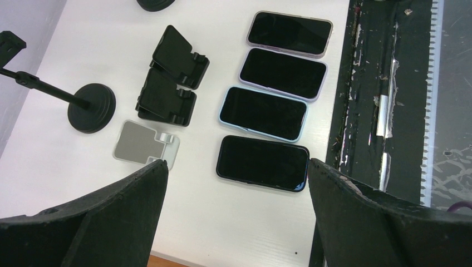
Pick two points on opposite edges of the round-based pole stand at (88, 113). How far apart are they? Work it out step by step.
Actual size ≈ 10.7 cm
Endpoints: (80, 131), (103, 85)
Size in pixels = √((103 − 80)² + (131 − 85)²) = 51 px
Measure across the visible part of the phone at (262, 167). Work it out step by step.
Actual size ≈ 7.4 cm
Endpoints: (259, 185), (267, 141)
Size in pixels = √((267 − 259)² + (185 − 141)²) = 45 px
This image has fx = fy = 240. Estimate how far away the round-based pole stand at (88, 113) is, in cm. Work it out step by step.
Depth = focal length × actual size / size in pixels = 240 × 10.7 / 51 = 50.4 cm
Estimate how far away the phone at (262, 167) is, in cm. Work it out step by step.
Depth = focal length × actual size / size in pixels = 240 × 7.4 / 45 = 39.5 cm
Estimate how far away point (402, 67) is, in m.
0.39
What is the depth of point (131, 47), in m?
0.54
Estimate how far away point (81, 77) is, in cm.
55.3
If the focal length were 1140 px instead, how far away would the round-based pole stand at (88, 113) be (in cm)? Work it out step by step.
Depth = focal length × actual size / size in pixels = 1140 × 10.7 / 51 = 239.2 cm
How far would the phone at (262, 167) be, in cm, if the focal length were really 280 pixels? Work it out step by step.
Depth = focal length × actual size / size in pixels = 280 × 7.4 / 45 = 46.0 cm
